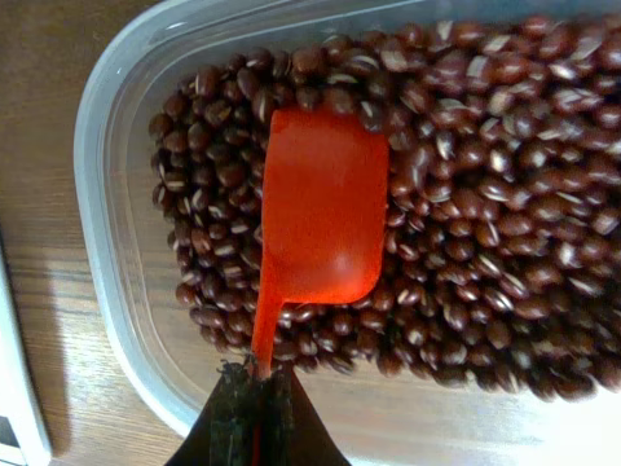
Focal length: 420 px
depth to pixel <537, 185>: 10.6 centimeters
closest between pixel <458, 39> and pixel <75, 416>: Pixel <458, 39>
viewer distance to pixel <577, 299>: 11.2 centimeters
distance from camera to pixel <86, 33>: 17.5 centimeters
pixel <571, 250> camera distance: 10.9 centimeters
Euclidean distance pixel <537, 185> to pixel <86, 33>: 18.5 centimeters
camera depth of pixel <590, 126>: 10.2 centimeters
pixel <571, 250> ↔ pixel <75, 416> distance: 25.8 centimeters
